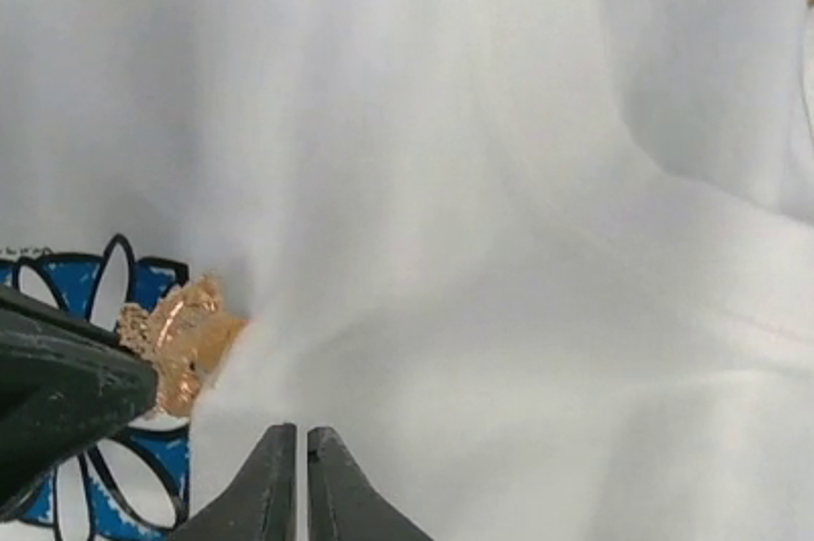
1. To spot the gold brooch near the end of an edge-to-edge sweep of the photo, should the sweep begin at the left or right edge?
right
2. Cutting the print down the middle and keeping only the left piece, would you still have most of the garment at (570, 218)?
no
3. Should the camera pan left to bring the gold brooch to the centre of the shot?
yes
4. For someone facing the lens head-on, which arm, left or right, would have to reach across their body to touch the garment at (570, 218)?
right
